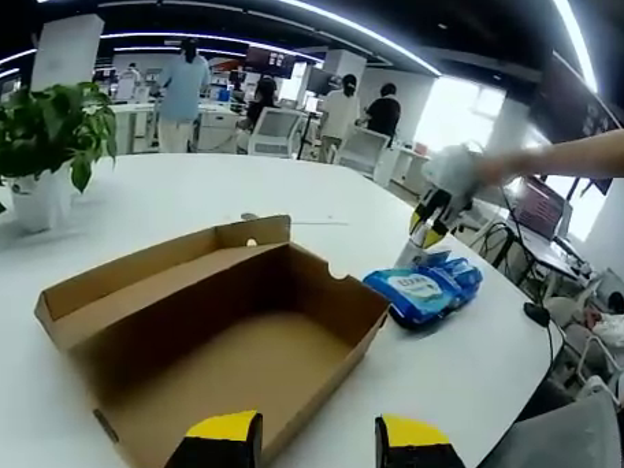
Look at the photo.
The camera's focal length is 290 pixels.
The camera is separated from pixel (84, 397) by 7.2 inches.
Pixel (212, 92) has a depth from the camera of 171.2 inches.
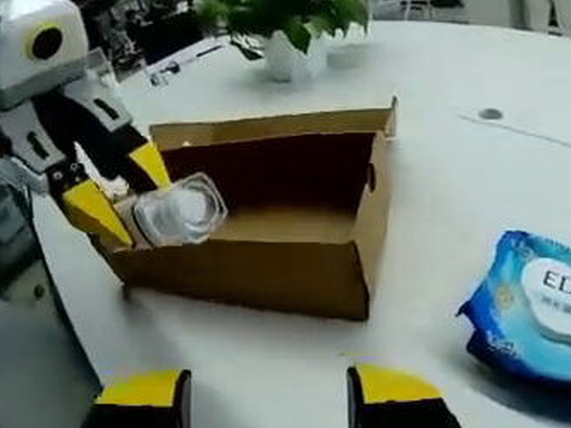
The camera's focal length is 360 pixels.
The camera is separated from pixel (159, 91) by 43.4 inches.
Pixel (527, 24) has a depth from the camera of 95.1 inches.
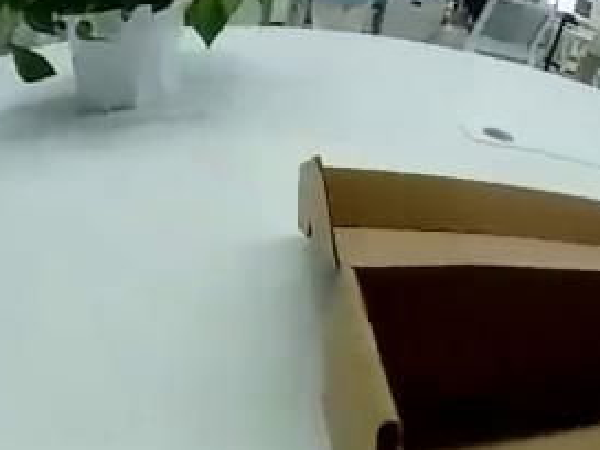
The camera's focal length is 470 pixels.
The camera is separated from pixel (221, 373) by 8.9 inches.
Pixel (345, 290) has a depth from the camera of 5.5 inches.
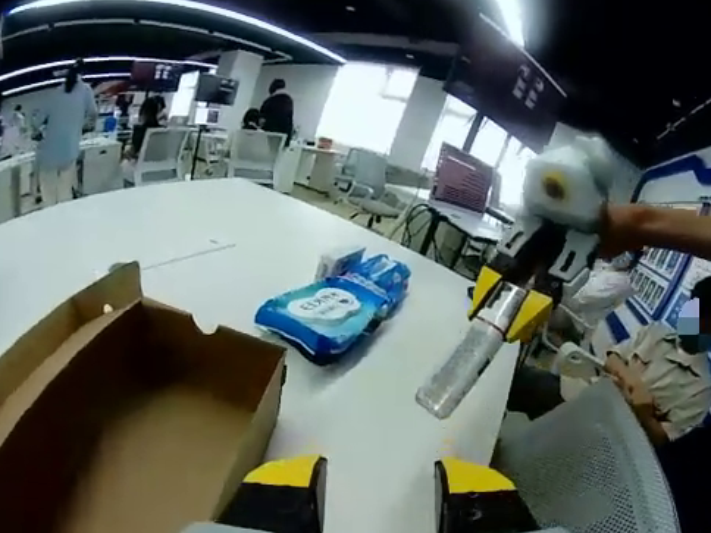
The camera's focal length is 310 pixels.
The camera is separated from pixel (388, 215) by 115.6 inches.
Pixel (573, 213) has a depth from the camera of 8.4 inches.
